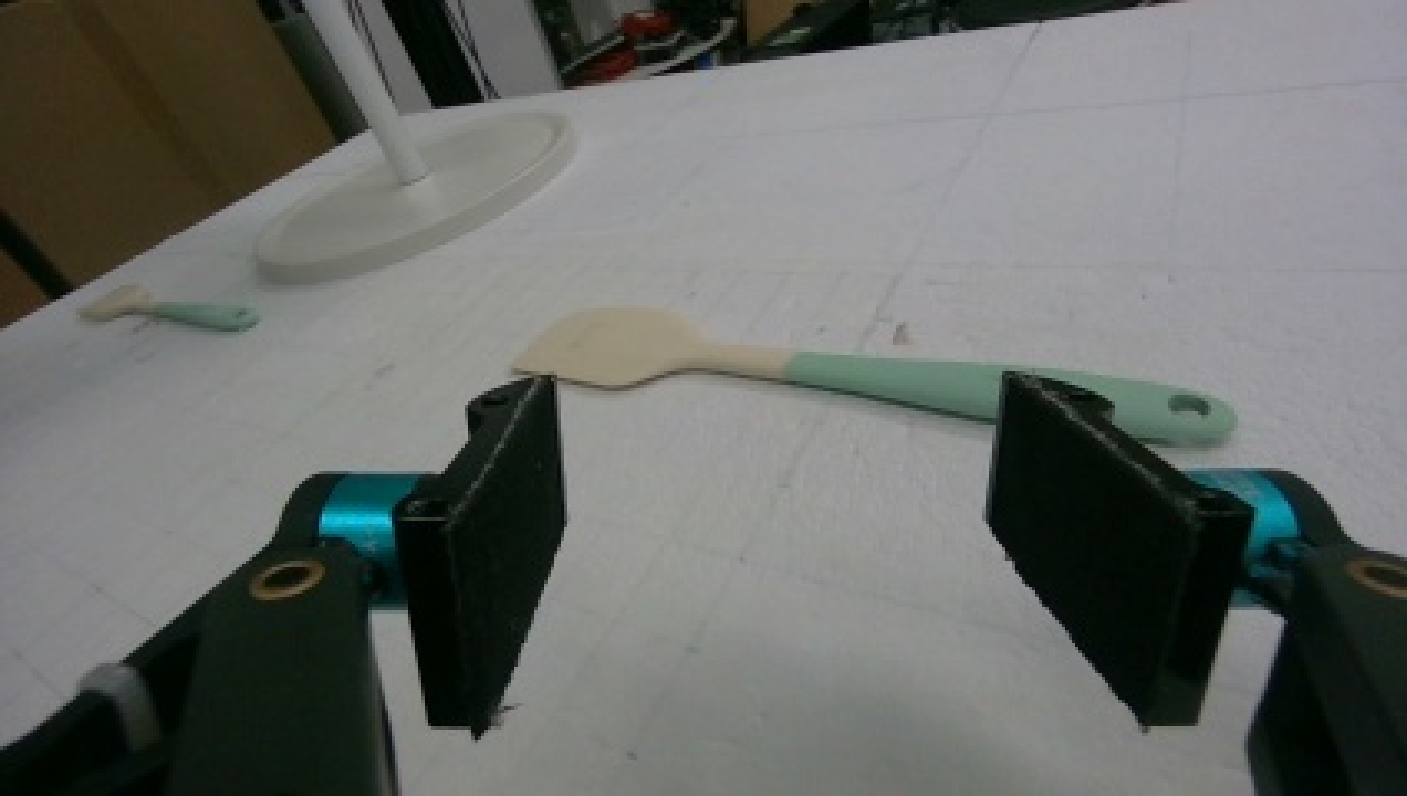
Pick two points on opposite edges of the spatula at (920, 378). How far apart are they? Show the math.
Physical span ≈ 20.9 cm
Endpoints: (535, 340), (1232, 409)
Span in the image = √((1232 - 535)² + (409 - 340)²) = 700 px
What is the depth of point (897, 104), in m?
0.357
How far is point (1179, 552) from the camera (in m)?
0.064
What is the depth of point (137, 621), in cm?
20.7
